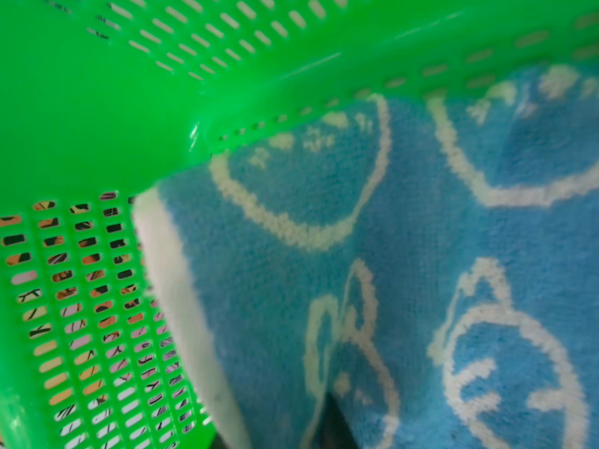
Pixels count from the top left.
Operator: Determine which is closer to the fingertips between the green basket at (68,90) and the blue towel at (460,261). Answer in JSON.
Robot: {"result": "blue towel"}
